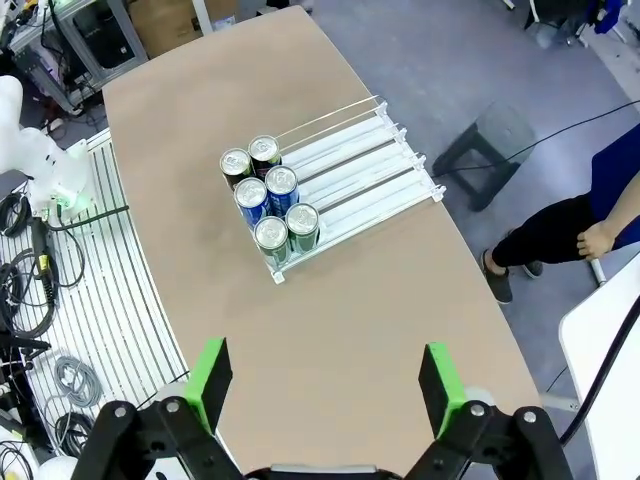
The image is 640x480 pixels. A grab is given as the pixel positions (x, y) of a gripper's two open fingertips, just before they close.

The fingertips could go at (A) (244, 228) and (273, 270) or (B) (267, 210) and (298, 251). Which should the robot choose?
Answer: B

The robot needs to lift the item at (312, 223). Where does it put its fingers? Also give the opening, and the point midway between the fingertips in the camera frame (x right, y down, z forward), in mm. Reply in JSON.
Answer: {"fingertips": [[285, 211], [322, 235]], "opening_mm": 73, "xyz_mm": [-24, -40, 578]}

